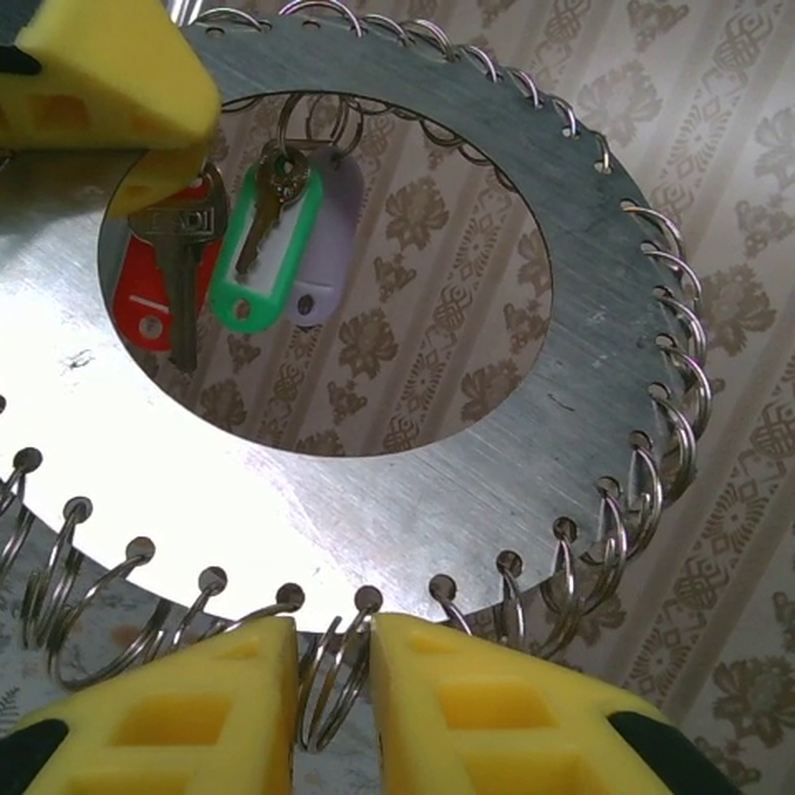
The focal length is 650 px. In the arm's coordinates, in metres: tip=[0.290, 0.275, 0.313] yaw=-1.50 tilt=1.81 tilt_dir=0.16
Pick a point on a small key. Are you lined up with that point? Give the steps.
Small key: pixel (284, 173)
Where the gripper would land, going straight down: (335, 643)
Error right in the picture: about -0.035 m
Error up in the picture: about 0.080 m
Picture right, in the arm's axes = (cos(yaw), sin(yaw)) = (cos(-1.50), sin(-1.50)) = (0.071, -0.997)
Picture up, in the arm's axes = (-sin(yaw), cos(yaw)) = (0.997, 0.071)
Move = error right * picture right + error up * picture up = -0.035 * (0.071, -0.997) + 0.080 * (0.997, 0.071) = (0.077, 0.041) m
New position = tip + move = (0.290, 0.275) + (0.077, 0.041) = (0.367, 0.316) m
Distance to move = sqrt(0.077^2 + 0.041^2) = 0.087 m
Lined up (within 0.02 m)? 0.087 >= 0.02, so no
